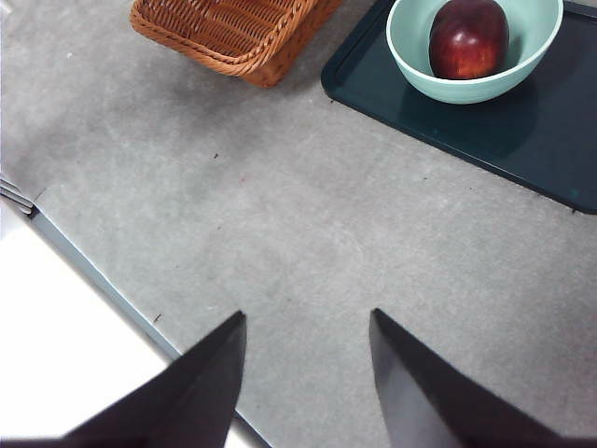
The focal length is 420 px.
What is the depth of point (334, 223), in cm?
34.0
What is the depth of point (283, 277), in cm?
33.5
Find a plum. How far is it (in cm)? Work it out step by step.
Pixel: (468, 38)
Edge pixels: (430, 40), (507, 40)
Size in pixels = 507 - 430 = 77 px
True size ≈ 5.4 cm
Distance from the camera = focal length · true size / size in pixels = 420 · 5.4 / 77 = 29.5 cm
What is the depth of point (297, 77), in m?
0.412
